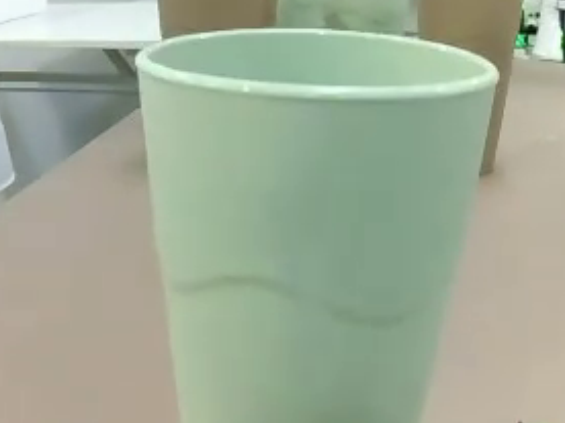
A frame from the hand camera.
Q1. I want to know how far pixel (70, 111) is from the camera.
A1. 2.331 meters

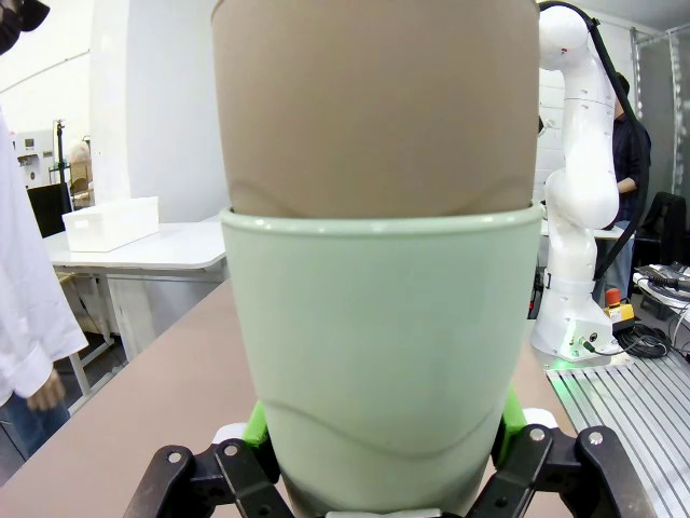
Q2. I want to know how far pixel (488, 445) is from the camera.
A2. 0.093 meters

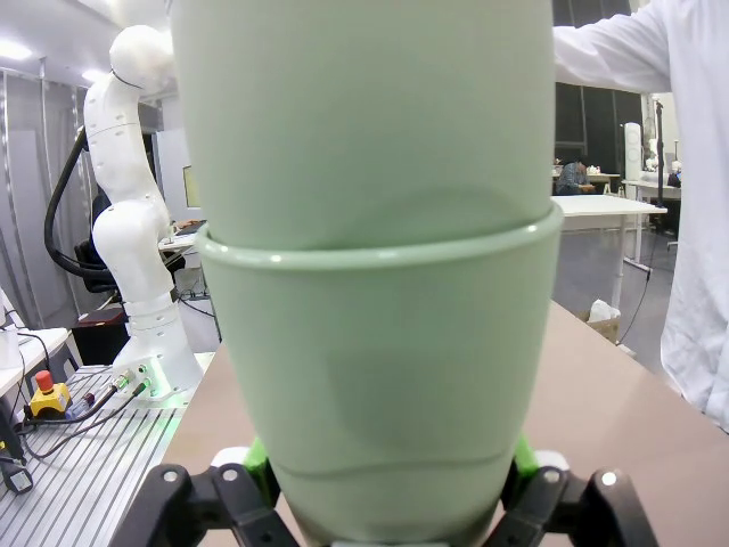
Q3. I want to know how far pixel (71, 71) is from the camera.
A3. 3.125 meters

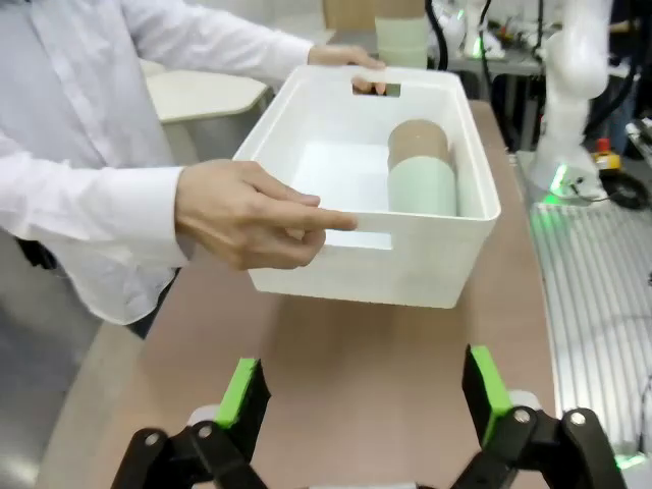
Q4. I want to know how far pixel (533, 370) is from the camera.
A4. 0.415 meters

